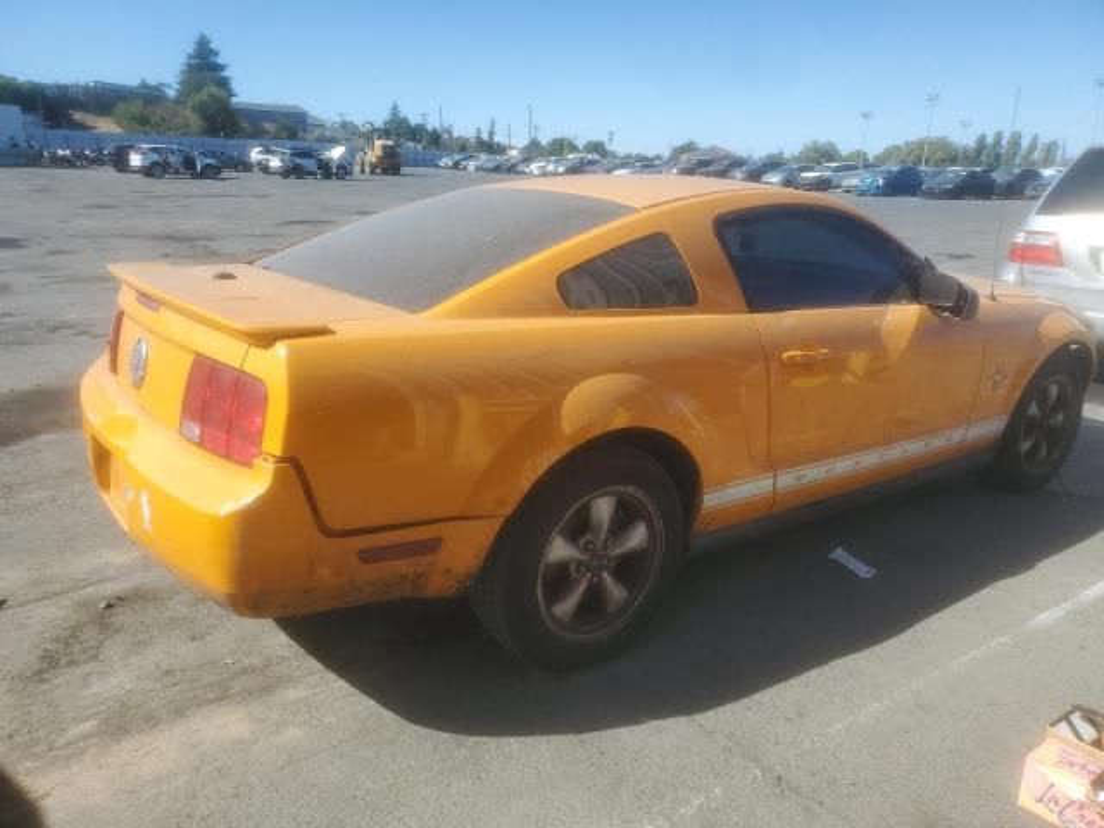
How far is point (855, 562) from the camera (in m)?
3.809
